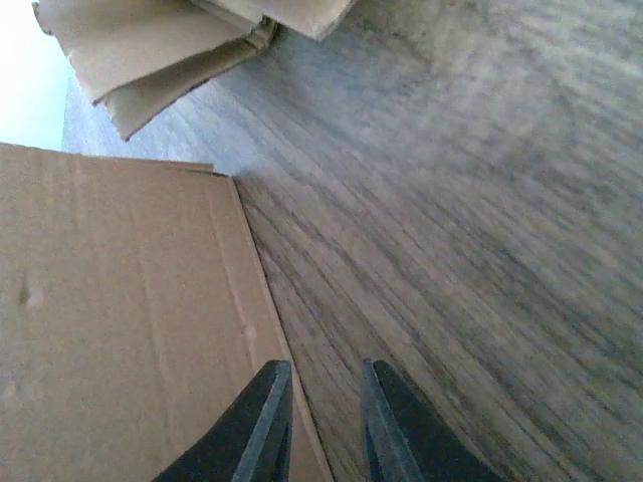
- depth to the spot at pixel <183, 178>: 0.135 m.
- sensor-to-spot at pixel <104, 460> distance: 0.079 m.
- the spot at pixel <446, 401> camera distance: 0.085 m.
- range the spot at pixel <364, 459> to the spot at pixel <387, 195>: 0.070 m.
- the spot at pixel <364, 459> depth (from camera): 0.103 m.
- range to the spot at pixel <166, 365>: 0.098 m.
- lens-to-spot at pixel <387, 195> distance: 0.098 m.
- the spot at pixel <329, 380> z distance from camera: 0.114 m.
